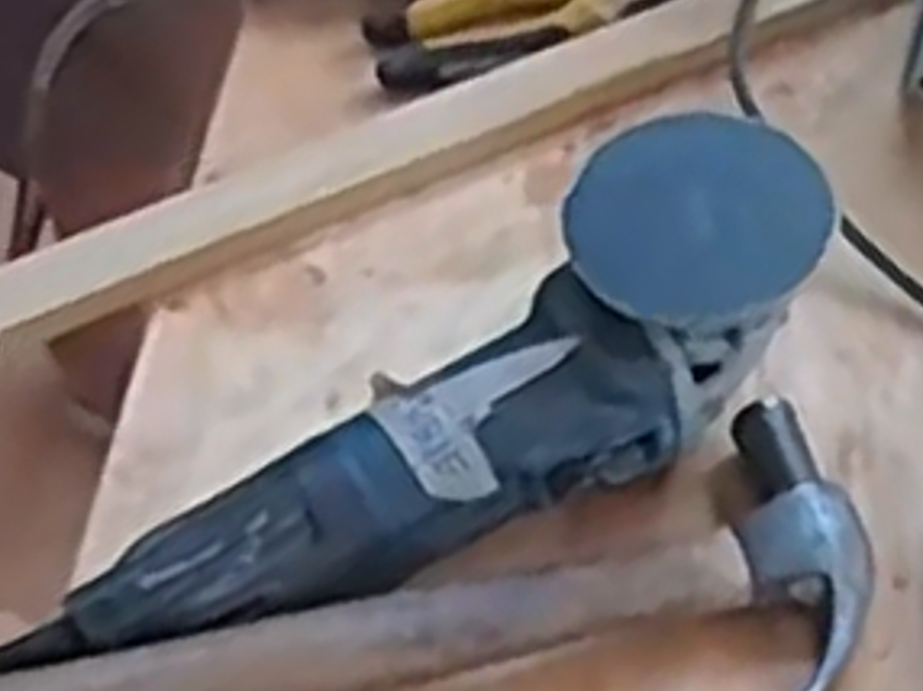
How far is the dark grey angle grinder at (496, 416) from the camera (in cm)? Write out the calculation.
Edges: (115, 649), (743, 117)
Physical span: about 29.8 cm
Apparent span = sqrt((743 - 115)^2 + (649 - 117)^2) = 823 px
Focal length: about 1900 px
Distance = focal length * physical span / apparent span = 1900 * 29.8 / 823 = 68.8 cm
